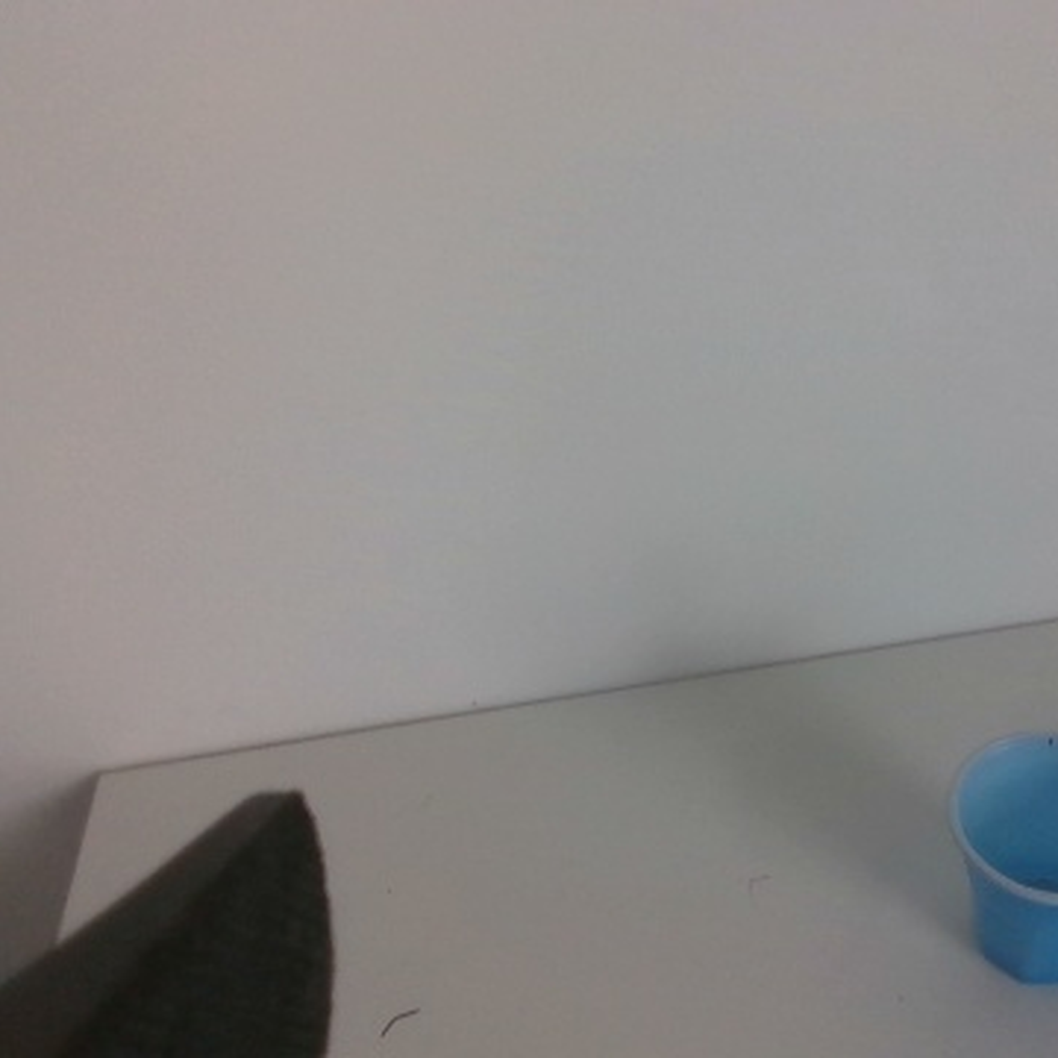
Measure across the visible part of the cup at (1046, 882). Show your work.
Real size ≈ 9.4 cm
Opposite edges: (1046, 736), (1046, 985)
Apparent size = 985 − 736 = 249 px
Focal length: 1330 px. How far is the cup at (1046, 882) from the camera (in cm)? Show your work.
Distance from the camera = focal length × real size ÷ apparent size = 1330 × 9.4 ÷ 249 = 50.2 cm
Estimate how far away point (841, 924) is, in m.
0.534
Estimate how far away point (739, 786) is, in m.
0.593
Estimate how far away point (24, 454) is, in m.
0.513
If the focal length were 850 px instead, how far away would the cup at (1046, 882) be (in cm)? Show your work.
Distance from the camera = focal length × real size ÷ apparent size = 850 × 9.4 ÷ 249 = 32.1 cm
